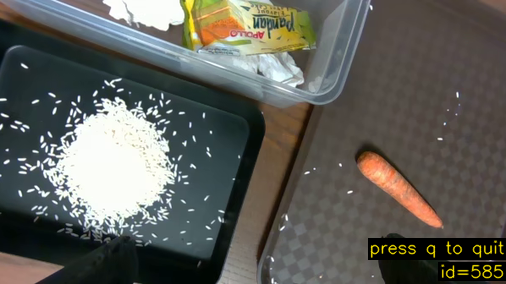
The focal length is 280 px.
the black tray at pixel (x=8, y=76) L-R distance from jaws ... Left 240 millimeters.
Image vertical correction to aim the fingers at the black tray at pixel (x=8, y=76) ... Up.
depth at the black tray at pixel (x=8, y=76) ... 263 millimeters.
